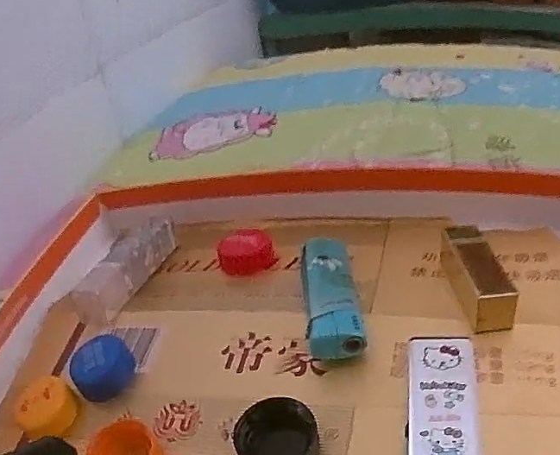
Q: Point (235, 128) or point (388, 405): which one is nearer the camera?
A: point (388, 405)
Q: How much distance separates the camera from point (130, 298)? Report lengths in cm. No need to be exact. Number only.
A: 28
Q: At what distance from the camera does point (509, 441) appear? Report lengths in cm. No need to be exact. Number only.
A: 17
Q: Is point (456, 107) more in the foreground than point (381, 302)? Reply YES or NO.
A: NO
Q: What's the distance from my viewpoint to point (348, 258)? Report lengths in cm. No need to be exact. Number only.
A: 26
